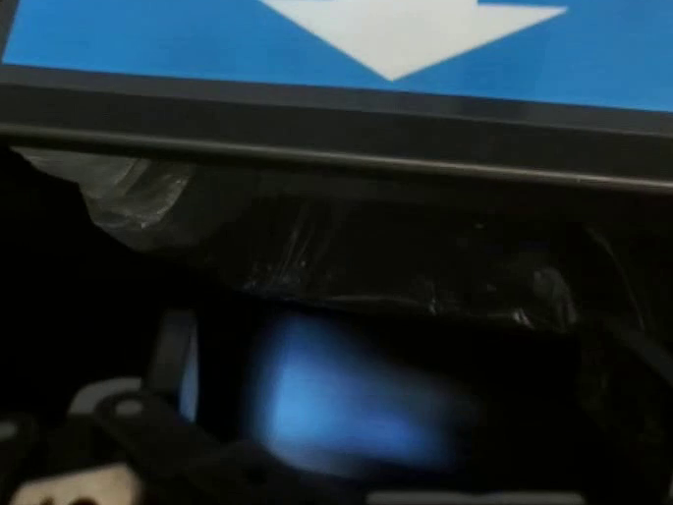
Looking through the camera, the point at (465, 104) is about 22.3 centimeters away.
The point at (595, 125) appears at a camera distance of 21.7 centimeters.
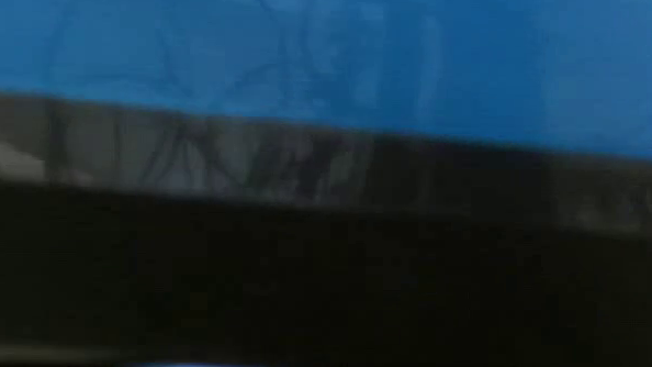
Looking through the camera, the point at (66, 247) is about 8.0 centimeters away.
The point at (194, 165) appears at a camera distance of 8.2 centimeters.
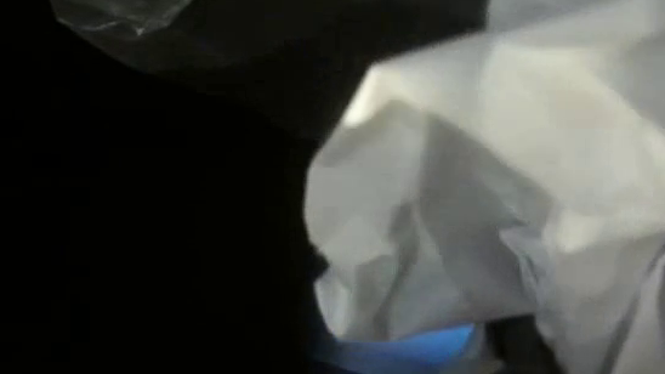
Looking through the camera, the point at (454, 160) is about 13.0 centimeters away.
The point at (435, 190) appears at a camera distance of 13.3 centimeters.
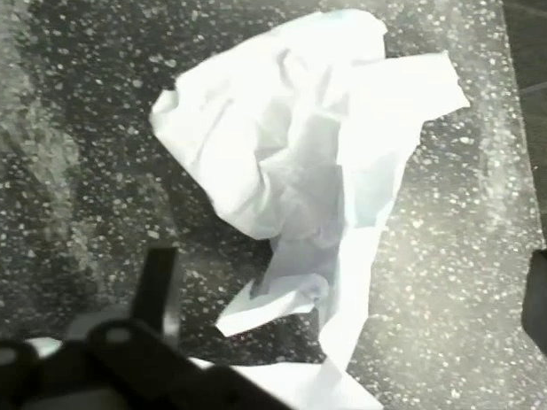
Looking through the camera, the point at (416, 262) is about 30.7 centimeters away.
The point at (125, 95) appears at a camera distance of 29.0 centimeters.
